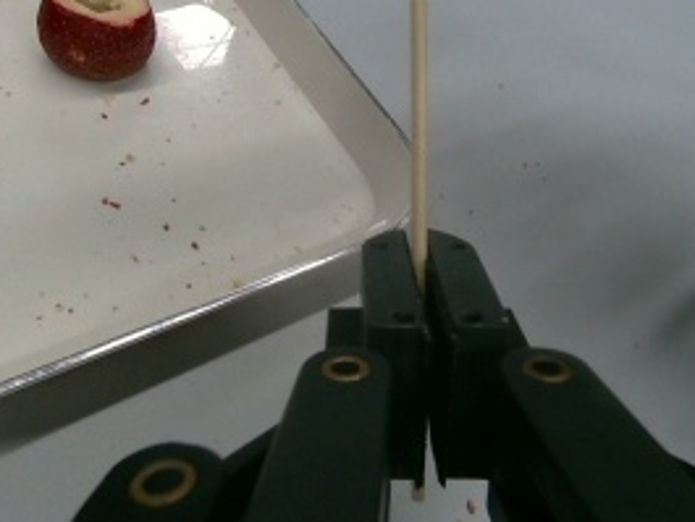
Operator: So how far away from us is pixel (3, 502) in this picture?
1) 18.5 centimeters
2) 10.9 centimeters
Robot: 2
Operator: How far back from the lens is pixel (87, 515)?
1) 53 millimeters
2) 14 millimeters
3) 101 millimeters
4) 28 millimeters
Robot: 1
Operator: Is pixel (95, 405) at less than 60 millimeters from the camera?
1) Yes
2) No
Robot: 2
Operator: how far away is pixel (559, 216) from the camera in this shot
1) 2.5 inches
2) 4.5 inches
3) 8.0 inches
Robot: 3
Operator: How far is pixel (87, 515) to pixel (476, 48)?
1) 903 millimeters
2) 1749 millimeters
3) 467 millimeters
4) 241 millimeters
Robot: 4
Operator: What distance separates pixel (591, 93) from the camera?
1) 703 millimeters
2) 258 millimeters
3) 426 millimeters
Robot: 2
